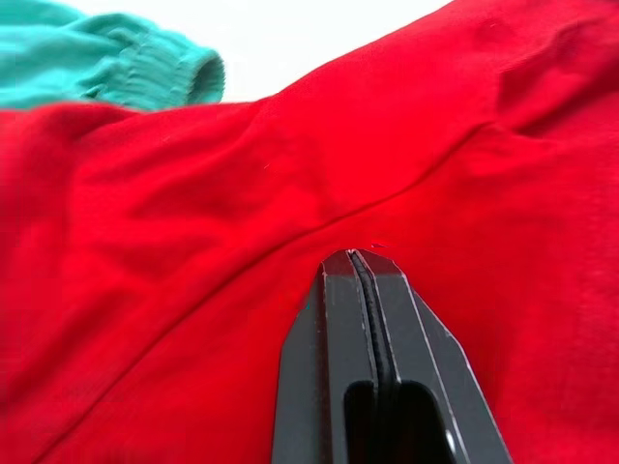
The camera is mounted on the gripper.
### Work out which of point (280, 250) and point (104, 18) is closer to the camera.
Point (280, 250)

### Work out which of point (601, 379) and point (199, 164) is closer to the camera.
Point (601, 379)

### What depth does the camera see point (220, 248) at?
4.0 inches

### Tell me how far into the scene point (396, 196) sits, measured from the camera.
4.2 inches

